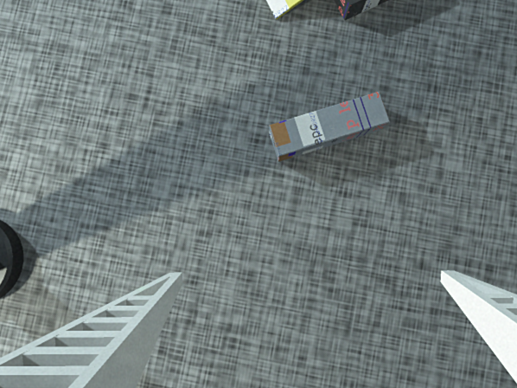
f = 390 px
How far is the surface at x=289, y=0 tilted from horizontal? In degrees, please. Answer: 25
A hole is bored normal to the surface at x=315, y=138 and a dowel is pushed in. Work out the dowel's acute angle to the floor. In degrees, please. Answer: 90
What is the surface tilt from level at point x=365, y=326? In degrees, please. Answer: 0
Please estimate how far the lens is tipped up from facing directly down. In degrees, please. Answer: 5
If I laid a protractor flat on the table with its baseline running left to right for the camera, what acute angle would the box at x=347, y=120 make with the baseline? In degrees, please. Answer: 17
